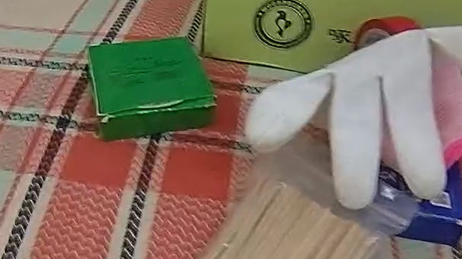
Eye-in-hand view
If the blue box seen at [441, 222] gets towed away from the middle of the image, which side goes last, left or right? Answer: left
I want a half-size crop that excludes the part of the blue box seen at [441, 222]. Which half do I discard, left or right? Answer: right
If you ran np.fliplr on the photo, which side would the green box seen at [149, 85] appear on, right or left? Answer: right
